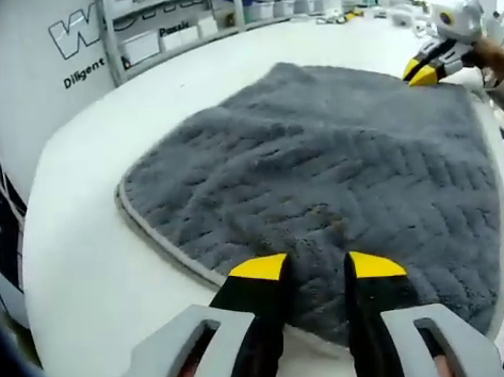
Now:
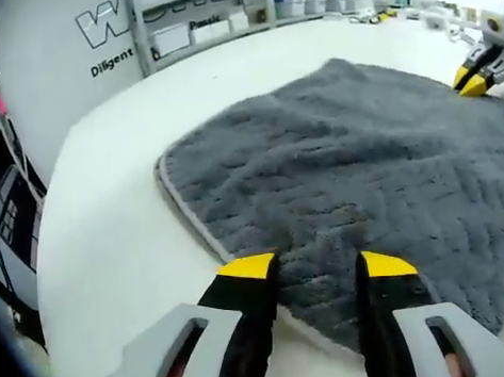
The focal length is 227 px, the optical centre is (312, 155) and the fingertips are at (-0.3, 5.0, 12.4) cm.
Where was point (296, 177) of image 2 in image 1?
[261, 183]
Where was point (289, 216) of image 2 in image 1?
[263, 226]
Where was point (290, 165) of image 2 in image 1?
[252, 173]
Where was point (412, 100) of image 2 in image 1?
[362, 96]
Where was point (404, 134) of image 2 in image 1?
[360, 129]
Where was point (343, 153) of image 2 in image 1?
[303, 151]
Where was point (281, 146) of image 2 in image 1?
[239, 155]
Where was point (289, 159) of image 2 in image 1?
[250, 167]
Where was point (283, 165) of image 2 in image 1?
[245, 175]
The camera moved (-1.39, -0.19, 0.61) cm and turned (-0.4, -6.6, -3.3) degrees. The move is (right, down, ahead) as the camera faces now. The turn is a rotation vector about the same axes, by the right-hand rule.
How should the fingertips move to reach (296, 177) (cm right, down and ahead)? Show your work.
In image 1: (261, 183)
Lens distortion: too large to triangulate
Estimated depth ≈ 17.0 cm
Right of the camera = (x - centre x) × depth / focal length = (296 - 312) × 17.0 / 227 = -1.2 cm
Down from the camera = (y - centre y) × depth / focal length = (177 - 155) × 17.0 / 227 = 1.6 cm
Offset = (right, down, depth) - fingertips = (-1.2, 1.6, 17.0) - (-0.3, 5.0, 12.4) = (-0.9, -3.4, 4.6) cm
Is that point where the fingertips would close? no
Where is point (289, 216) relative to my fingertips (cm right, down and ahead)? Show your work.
In image 1: (263, 226)
Lens distortion: too large to triangulate
Estimated depth ≈ 14.2 cm
Right of the camera = (x - centre x) × depth / focal length = (289 - 312) × 14.2 / 227 = -1.4 cm
Down from the camera = (y - centre y) × depth / focal length = (216 - 155) × 14.2 / 227 = 3.8 cm
Offset = (right, down, depth) - fingertips = (-1.4, 3.8, 14.2) - (-0.3, 5.0, 12.4) = (-1.1, -1.2, 1.8) cm
Is that point where the fingertips would close? no
